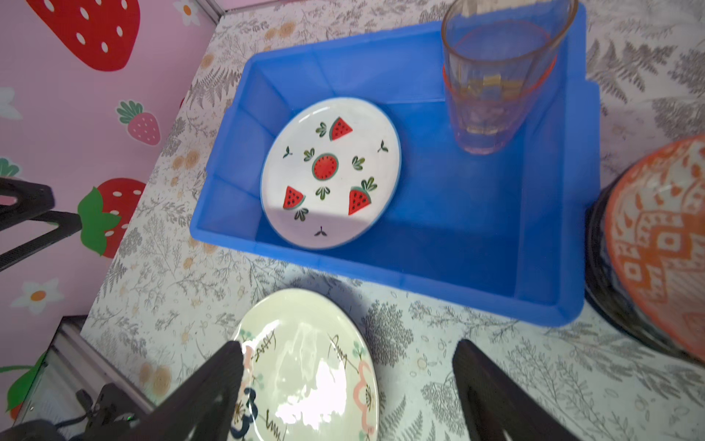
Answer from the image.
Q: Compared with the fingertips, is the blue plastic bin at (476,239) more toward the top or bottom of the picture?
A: Top.
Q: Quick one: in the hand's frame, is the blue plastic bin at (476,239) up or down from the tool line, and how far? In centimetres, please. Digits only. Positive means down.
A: 5.3
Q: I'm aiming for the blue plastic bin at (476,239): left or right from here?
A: right
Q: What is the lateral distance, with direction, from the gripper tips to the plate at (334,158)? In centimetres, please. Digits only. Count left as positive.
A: 1.6
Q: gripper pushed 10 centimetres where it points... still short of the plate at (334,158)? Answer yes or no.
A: Yes.
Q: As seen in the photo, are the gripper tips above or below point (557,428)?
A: Above.
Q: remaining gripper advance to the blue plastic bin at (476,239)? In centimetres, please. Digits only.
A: 16.0
